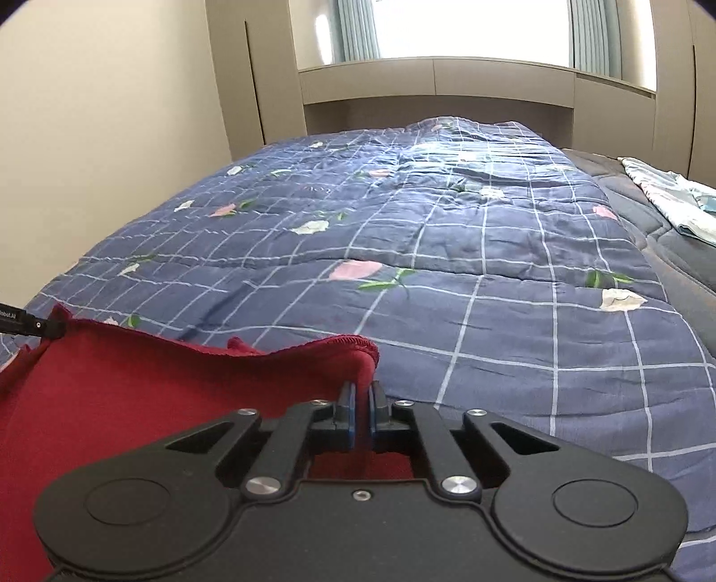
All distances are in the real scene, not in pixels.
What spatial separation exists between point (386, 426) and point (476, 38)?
223.5 cm

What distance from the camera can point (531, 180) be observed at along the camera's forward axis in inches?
18.74

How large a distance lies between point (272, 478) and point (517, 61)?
5.640ft

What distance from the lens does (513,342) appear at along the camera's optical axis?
0.213m

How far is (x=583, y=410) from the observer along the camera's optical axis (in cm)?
16.0

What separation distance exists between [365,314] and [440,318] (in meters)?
0.055

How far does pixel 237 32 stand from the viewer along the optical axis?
129.2 cm

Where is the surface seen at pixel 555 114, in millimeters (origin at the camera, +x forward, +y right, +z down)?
(1250, 949, -956)

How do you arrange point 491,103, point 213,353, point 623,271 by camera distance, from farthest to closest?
point 491,103 → point 623,271 → point 213,353

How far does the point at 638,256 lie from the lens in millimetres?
275

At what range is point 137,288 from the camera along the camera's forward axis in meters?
0.355

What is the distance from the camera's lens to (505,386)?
185 mm

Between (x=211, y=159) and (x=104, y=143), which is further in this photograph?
(x=211, y=159)

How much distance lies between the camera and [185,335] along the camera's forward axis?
272 mm

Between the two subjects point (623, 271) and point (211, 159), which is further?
point (211, 159)

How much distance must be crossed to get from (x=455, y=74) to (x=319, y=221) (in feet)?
4.400

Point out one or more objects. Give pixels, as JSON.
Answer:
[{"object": "pale printed fabric", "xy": [670, 202]}]

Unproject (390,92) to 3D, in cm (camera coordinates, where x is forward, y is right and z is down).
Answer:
(138.3, 13.6, -104.6)
